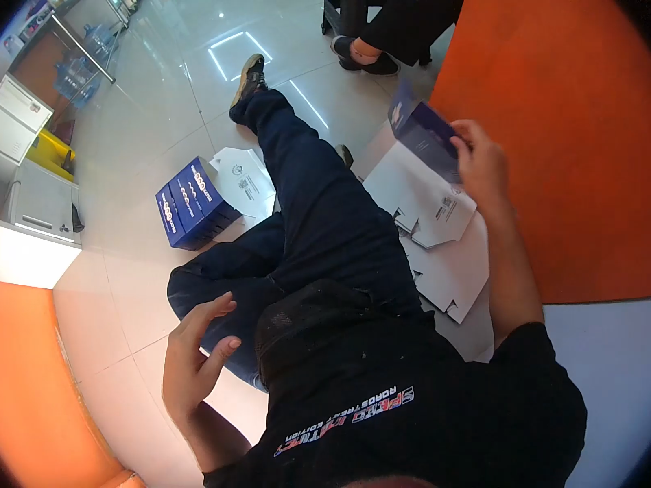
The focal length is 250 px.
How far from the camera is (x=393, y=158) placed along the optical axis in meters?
0.65

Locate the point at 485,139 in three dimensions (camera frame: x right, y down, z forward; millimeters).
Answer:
(217, -142, 265)

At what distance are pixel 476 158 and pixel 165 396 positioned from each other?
0.52 metres

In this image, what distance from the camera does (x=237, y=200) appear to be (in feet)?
2.21

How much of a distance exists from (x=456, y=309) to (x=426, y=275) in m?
0.12

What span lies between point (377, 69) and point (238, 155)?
58.7 cm

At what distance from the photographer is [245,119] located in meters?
0.63

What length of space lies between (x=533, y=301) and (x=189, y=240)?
0.71m

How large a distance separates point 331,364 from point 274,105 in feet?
2.10

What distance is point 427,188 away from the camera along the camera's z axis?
0.63 m

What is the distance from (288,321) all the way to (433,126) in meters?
0.38

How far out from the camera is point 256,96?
0.63 metres

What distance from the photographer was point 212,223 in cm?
59.6

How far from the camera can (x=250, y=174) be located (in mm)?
687

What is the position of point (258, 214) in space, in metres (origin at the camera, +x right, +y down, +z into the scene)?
(-0.183, -0.081, 0.661)

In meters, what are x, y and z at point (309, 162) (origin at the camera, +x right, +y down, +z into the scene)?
(-0.031, -0.156, 0.460)

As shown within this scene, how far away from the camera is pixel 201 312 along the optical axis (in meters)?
0.25

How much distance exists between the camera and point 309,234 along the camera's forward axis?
1.448 ft
